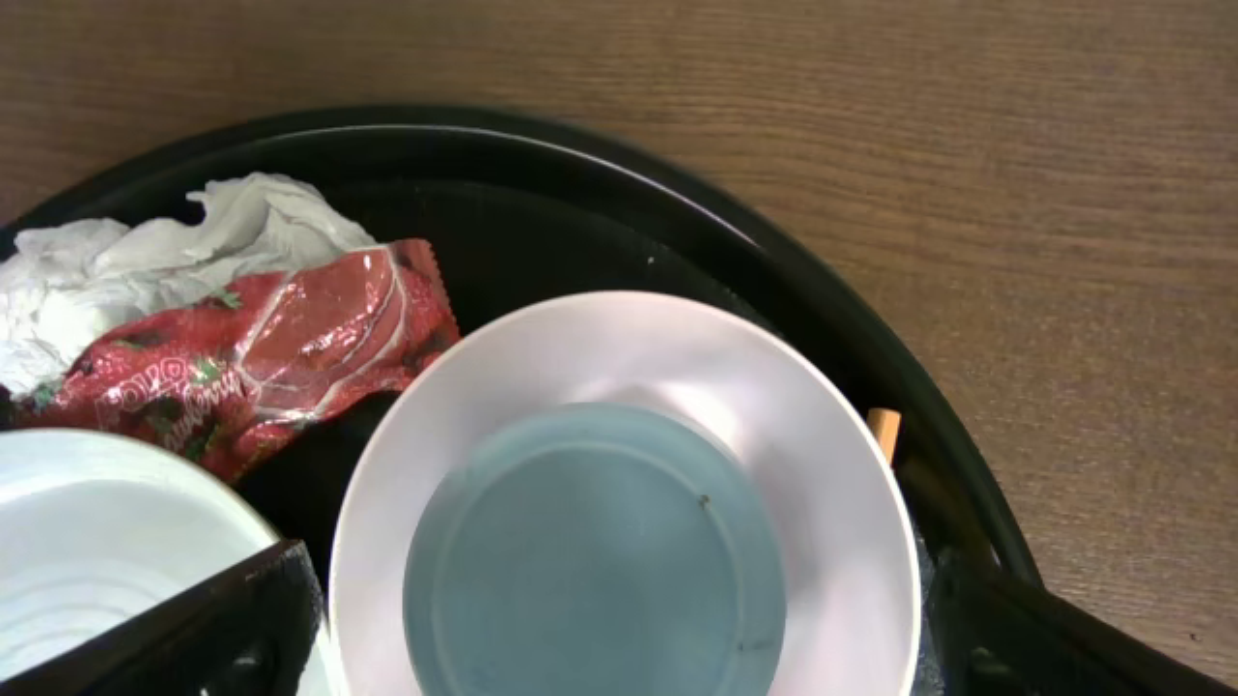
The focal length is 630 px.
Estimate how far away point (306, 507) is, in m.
0.18
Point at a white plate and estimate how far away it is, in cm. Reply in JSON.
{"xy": [654, 350], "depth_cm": 14.3}
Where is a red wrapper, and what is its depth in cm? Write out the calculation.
Pixel: (204, 379)
Edge pixels: (205, 301), (268, 455)
Span in pixels = √((268 - 205)² + (455 - 301)²) = 166 px
True span ≈ 4.6 cm
Distance from the camera = focal length · true span / span in pixels = 630 · 4.6 / 166 = 17.5 cm
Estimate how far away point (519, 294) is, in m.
0.19
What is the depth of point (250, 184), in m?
0.18
